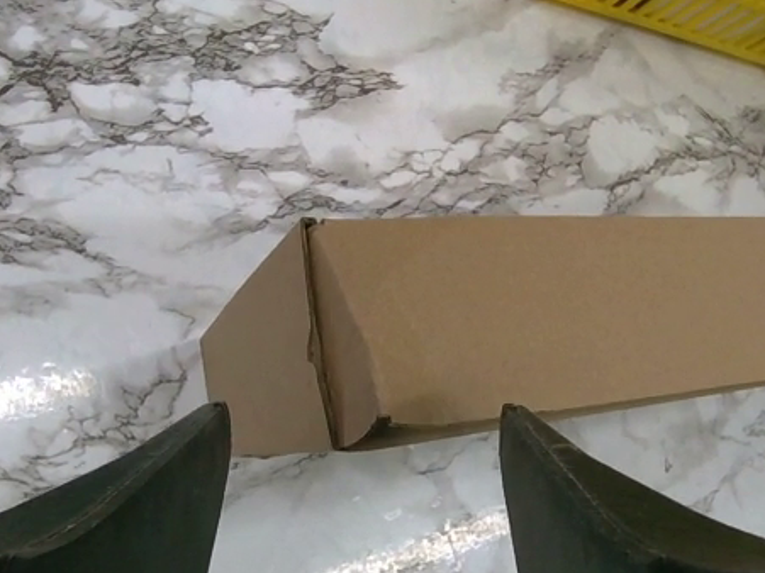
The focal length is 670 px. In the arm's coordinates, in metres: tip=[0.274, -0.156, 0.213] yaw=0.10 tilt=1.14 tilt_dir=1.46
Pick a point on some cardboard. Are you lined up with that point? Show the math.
Cardboard: at (380, 333)
Where the gripper would land if lowered straight down: (307, 433)
Error right in the image ≈ 0.009 m
Error up in the image ≈ 0.023 m
Image right, in the arm's axes = (cos(yaw), sin(yaw)) = (cos(0.10), sin(0.10)) = (0.995, 0.100)
Image up, in the arm's axes = (-sin(yaw), cos(yaw)) = (-0.100, 0.995)
Move = error right × image right + error up × image up = 0.009 × (0.995, 0.100) + 0.023 × (-0.100, 0.995) = (0.007, 0.024) m
New position = tip + move = (0.274, -0.156) + (0.007, 0.024) = (0.281, -0.132) m
Distance to move = √(0.007² + 0.024²) = 0.025 m
Lined up (within 0.02 m)? 0.025 ≥ 0.02, so no
